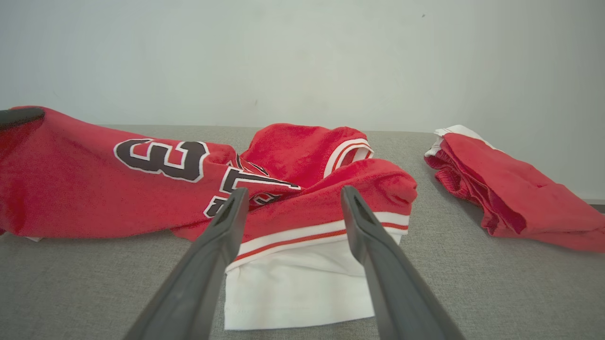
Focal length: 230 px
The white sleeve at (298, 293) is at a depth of eighteen centimetres.
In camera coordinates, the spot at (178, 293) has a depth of six centimetres.
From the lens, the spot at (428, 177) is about thirty centimetres away.
